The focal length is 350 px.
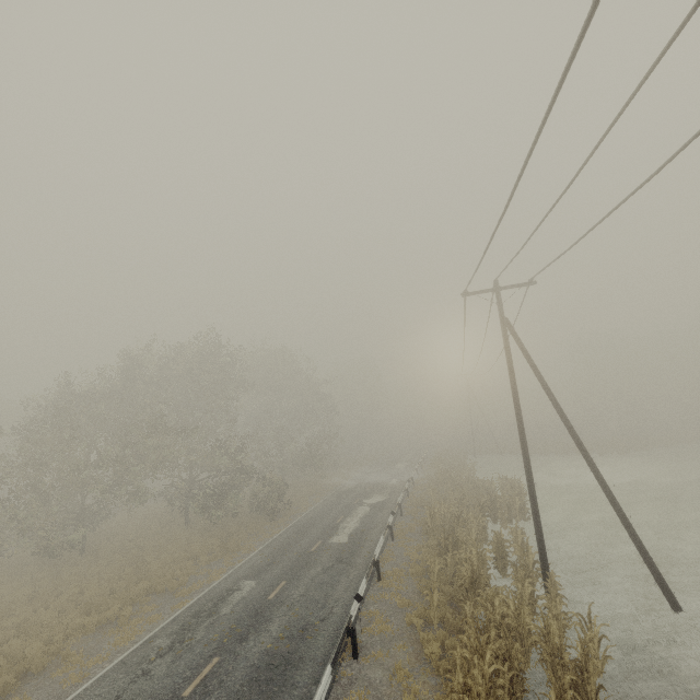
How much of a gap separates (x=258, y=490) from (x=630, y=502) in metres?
27.1

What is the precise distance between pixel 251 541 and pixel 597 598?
737 inches

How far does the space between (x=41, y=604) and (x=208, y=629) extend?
32.8 feet

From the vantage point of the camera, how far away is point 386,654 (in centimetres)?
1057

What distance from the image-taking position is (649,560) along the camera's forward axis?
1202 centimetres

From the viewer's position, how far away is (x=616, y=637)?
10891 millimetres

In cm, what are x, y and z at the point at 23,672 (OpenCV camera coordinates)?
(-1077, 1063, 1155)

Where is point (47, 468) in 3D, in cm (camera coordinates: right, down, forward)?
(-1816, 713, 2102)

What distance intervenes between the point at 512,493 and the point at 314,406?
77.2 ft

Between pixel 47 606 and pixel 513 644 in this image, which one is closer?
pixel 513 644

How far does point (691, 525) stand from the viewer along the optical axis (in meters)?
19.1

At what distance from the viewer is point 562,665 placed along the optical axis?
834 centimetres

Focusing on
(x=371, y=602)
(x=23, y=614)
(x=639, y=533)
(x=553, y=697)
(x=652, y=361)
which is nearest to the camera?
(x=553, y=697)

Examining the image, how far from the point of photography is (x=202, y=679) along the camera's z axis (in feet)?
32.8

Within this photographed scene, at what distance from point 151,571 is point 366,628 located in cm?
1248

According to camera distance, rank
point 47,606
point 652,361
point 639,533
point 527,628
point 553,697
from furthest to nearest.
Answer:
1. point 652,361
2. point 639,533
3. point 47,606
4. point 527,628
5. point 553,697

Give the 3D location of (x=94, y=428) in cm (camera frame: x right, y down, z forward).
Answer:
(-1725, 528, 2364)

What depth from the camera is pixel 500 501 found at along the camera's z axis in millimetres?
22875

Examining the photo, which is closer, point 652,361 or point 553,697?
point 553,697

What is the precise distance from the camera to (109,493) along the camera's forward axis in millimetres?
23844

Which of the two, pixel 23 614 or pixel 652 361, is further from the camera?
pixel 652 361
